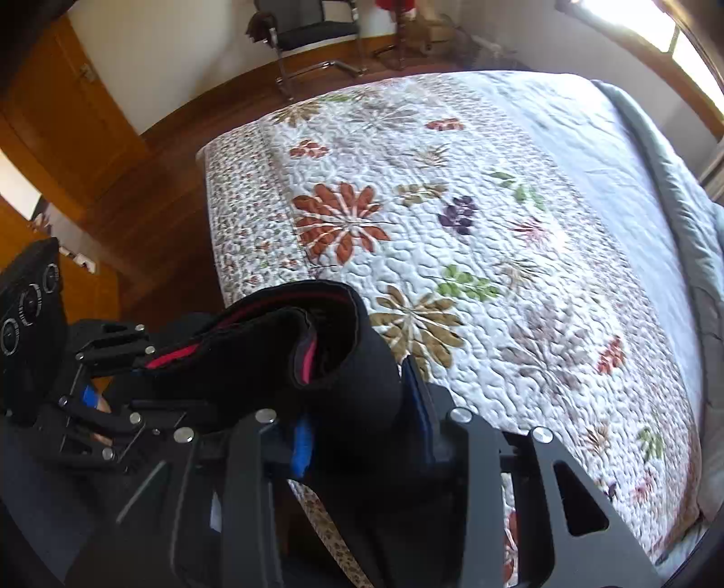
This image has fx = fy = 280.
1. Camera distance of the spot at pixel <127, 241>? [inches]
Roughly 47.8in from the viewpoint.
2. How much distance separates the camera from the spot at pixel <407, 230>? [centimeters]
The depth is 44.1cm.
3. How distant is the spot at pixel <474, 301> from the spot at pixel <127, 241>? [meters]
My estimate is 1.837m.
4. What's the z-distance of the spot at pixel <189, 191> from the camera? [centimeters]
Depth: 128.0cm.
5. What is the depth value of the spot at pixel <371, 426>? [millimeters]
I'd say 86mm.
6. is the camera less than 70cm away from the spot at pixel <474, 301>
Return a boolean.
True
